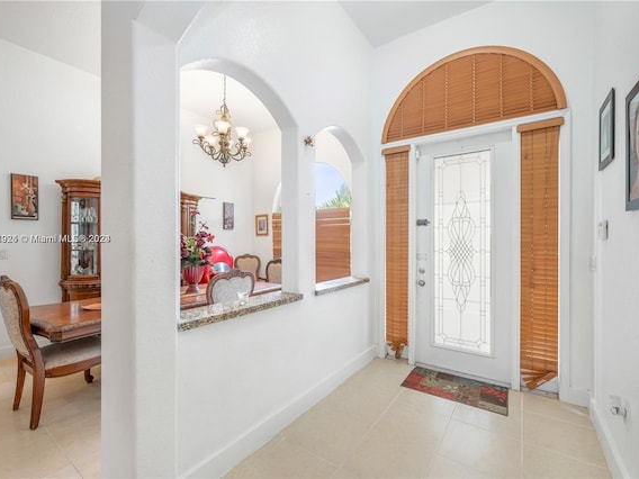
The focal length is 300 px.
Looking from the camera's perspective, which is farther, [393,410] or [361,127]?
[361,127]

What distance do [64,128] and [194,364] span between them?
3.70 metres

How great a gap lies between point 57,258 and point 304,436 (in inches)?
141

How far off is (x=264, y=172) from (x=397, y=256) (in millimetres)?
3479

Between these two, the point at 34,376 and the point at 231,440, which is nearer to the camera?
the point at 231,440

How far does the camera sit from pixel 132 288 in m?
1.29

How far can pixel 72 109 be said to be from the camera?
370cm

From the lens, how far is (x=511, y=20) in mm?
2554

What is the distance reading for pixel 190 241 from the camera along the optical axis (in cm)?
293

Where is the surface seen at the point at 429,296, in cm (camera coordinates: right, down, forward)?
(110, 57, 299)

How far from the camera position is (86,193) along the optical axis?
11.5ft

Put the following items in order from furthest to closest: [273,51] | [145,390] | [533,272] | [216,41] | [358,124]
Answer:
1. [358,124]
2. [533,272]
3. [273,51]
4. [216,41]
5. [145,390]

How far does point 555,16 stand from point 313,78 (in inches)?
79.2

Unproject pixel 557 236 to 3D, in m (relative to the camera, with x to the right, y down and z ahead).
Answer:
(1.93, -0.02, 2.39)

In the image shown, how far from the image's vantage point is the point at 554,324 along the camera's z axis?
2.39m

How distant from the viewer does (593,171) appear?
2.22m

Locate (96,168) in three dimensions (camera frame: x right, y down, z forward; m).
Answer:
(-2.81, -0.90, 3.86)

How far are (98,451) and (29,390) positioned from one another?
1.36 metres

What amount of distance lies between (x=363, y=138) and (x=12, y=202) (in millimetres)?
3782

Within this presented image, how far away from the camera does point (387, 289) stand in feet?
10.5

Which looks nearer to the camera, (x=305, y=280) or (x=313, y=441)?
(x=313, y=441)

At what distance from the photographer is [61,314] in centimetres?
246

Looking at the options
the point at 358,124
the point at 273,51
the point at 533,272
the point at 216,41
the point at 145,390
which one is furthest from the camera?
the point at 358,124
